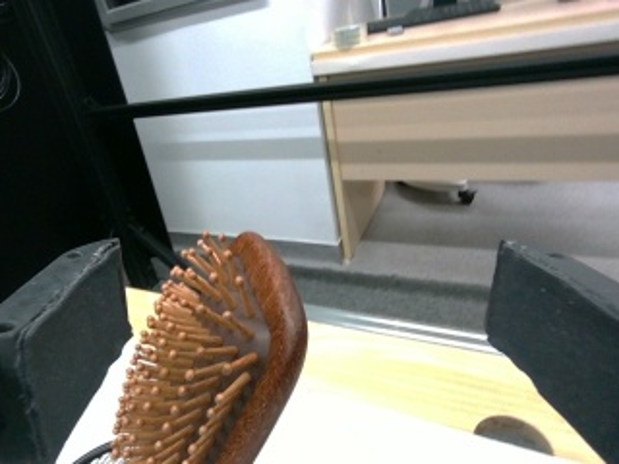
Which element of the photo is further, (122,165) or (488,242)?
(488,242)

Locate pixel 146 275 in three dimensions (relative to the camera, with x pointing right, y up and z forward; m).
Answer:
(-0.594, -0.158, 1.475)

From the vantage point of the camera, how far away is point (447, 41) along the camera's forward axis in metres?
1.065

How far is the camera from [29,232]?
1321mm

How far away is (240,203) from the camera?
1.589m

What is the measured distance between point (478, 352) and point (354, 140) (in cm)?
102.5

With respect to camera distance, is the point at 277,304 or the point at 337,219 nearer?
the point at 277,304

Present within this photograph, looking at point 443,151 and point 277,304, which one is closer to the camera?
point 277,304

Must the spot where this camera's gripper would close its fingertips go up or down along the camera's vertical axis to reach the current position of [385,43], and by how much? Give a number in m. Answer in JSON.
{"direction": "up", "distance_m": 0.507}

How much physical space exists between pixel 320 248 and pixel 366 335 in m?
1.148

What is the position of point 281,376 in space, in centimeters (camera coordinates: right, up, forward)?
(-0.8, -4.2, 12.1)

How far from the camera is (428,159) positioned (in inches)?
50.92

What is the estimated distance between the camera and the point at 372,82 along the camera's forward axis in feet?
2.981

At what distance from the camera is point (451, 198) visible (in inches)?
73.19

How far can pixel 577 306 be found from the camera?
77 mm

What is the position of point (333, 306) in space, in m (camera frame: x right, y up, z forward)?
(0.075, -0.243, 1.390)

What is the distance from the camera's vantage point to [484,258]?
148.4 cm

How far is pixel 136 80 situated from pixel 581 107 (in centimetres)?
133.9

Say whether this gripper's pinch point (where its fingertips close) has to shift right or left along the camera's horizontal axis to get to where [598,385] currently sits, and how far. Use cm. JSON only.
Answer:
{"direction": "right", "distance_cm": 5.0}

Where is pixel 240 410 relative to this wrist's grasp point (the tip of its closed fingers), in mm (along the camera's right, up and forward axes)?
(-19, -49, 16)

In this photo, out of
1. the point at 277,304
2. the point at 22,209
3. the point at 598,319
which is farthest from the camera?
the point at 22,209

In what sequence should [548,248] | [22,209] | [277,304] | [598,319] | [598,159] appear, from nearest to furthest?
[598,319] → [277,304] → [598,159] → [22,209] → [548,248]

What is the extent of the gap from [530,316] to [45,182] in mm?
1578

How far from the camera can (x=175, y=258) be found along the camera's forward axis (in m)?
1.438

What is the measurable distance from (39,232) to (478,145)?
1420mm

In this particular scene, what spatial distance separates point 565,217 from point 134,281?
1.578 meters

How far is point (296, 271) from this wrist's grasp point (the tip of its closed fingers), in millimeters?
1474
